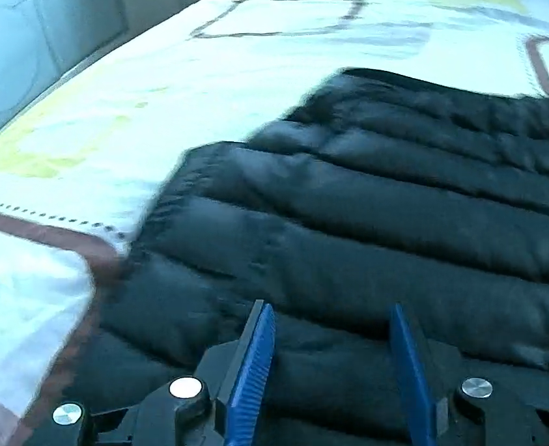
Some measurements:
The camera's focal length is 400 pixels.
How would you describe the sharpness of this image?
Soft and somewhat blurry
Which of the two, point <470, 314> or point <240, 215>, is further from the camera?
point <240, 215>
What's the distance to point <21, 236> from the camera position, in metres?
0.247 m
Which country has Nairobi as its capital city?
Nairobi is the capital of Kenya.
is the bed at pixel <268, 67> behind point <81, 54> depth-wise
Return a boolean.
false
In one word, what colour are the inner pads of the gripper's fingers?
Blue
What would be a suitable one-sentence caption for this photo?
A robot gripper reaches towards a quilted item lying on patterned fabric.
